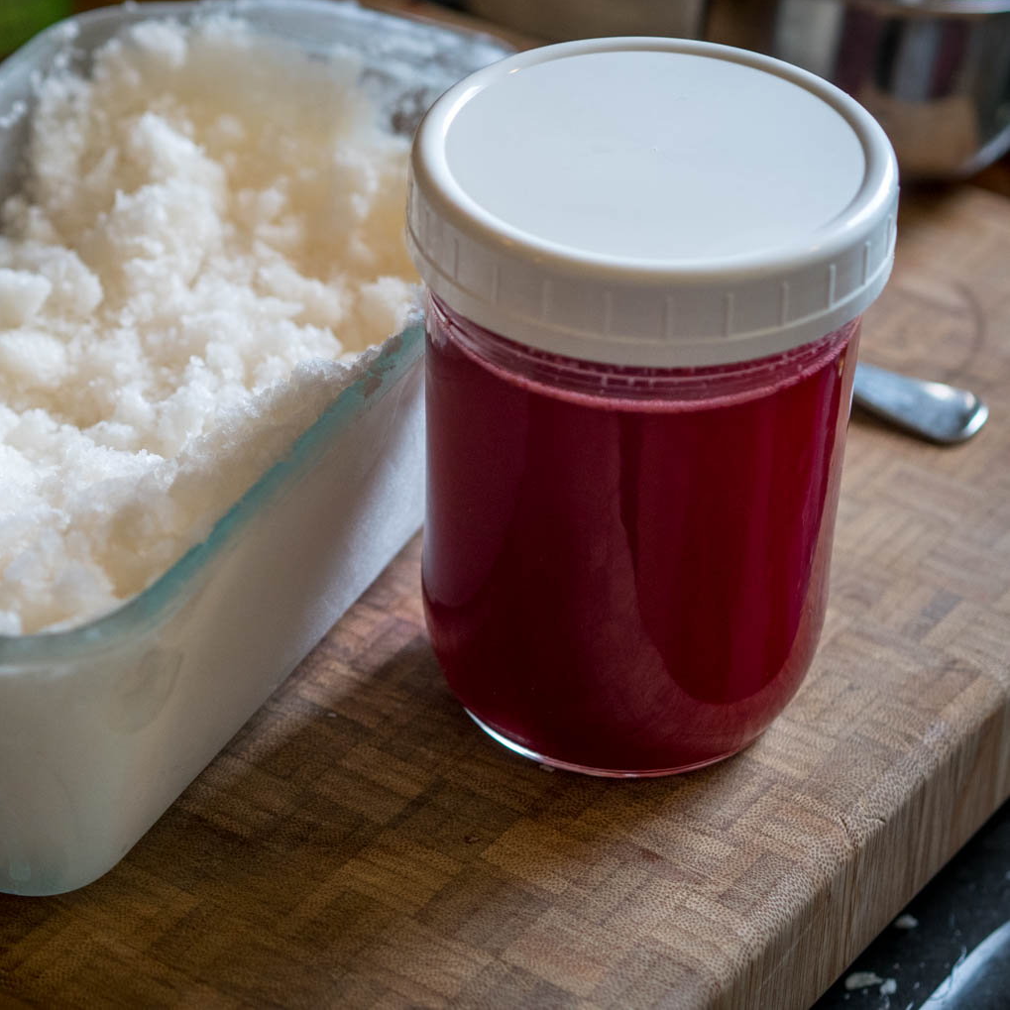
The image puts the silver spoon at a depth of 65.3 cm.
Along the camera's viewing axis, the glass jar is 48.8 cm out.
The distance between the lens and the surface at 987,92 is 73.8 cm.
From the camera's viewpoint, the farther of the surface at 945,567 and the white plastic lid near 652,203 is the surface at 945,567.
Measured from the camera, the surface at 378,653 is 58.7 cm away.
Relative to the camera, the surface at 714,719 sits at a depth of 53.7 cm.
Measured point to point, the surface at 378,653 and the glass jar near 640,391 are 12.1 cm apart.
